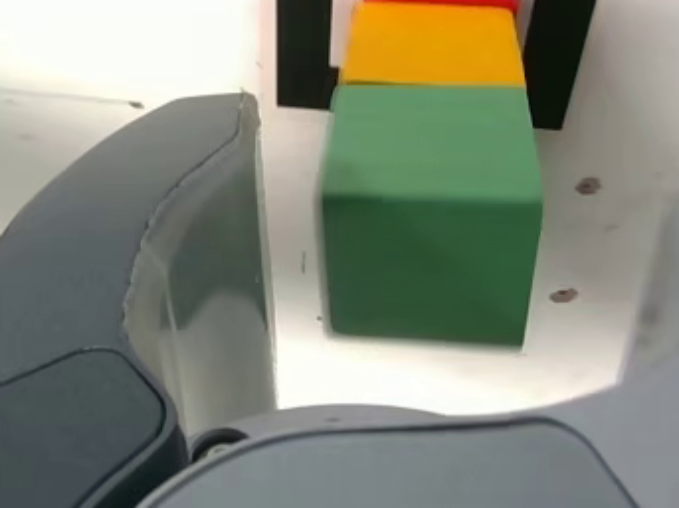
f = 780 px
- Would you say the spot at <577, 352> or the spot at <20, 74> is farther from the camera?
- The spot at <577, 352> is more distant.
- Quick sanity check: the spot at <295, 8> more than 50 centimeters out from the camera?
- No
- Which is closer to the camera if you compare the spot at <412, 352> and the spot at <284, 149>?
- The spot at <284, 149> is nearer the lens.
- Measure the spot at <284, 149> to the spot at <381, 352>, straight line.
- It comes to 12 centimeters.
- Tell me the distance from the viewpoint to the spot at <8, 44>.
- 26 centimeters from the camera.
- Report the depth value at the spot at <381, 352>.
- 36 centimeters, roughly.
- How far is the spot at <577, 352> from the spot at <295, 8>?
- I'd say 19 centimeters.
